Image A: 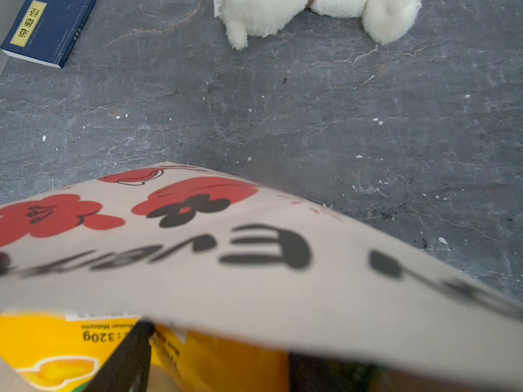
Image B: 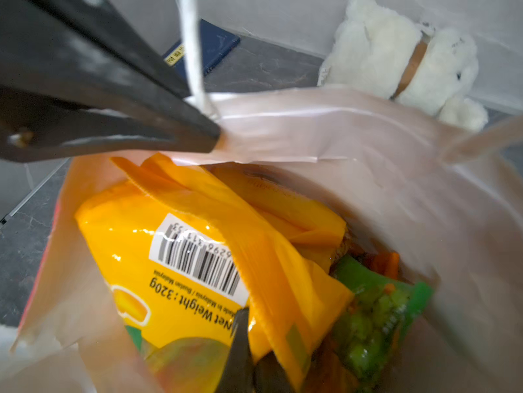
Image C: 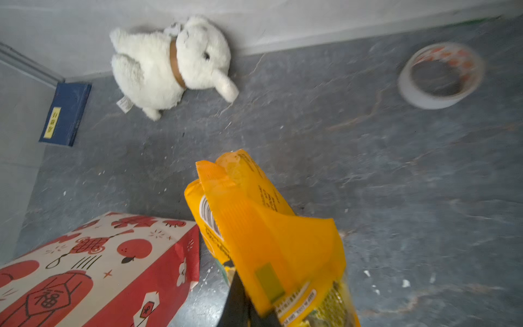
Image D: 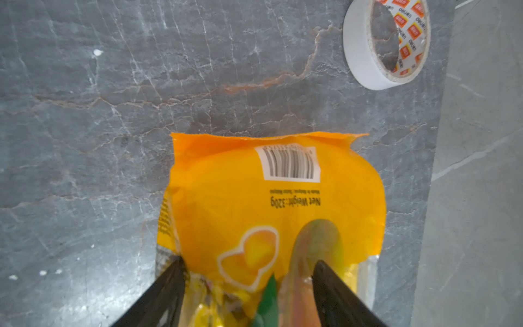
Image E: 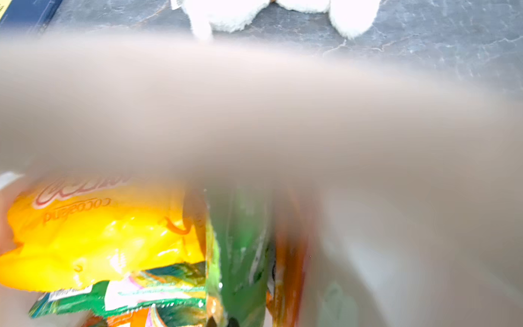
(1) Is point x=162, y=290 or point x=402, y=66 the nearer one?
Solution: point x=162, y=290
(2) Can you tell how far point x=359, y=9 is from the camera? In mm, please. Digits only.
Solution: 324
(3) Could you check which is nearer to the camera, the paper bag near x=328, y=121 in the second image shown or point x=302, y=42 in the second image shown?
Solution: paper bag near x=328, y=121 in the second image shown
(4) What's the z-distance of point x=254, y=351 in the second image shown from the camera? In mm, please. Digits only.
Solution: 69
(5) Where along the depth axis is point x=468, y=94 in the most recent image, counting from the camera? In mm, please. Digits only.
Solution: 341
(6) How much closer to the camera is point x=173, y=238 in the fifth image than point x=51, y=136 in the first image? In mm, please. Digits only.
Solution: 206
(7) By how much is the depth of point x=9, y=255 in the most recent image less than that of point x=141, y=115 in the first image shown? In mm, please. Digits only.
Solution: 227
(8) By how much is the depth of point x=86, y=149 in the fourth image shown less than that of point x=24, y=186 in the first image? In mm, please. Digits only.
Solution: 193
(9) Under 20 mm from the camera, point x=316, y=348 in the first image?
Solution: nope
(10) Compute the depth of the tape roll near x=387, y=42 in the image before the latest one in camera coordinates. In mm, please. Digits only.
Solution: 198
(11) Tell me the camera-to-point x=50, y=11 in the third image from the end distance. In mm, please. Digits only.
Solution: 400
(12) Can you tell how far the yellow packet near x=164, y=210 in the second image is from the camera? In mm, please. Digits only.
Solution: 100
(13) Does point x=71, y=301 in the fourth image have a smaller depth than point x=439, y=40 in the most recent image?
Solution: yep
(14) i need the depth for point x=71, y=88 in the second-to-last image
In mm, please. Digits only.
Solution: 111
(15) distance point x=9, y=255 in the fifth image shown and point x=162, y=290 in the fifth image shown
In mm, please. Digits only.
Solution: 86
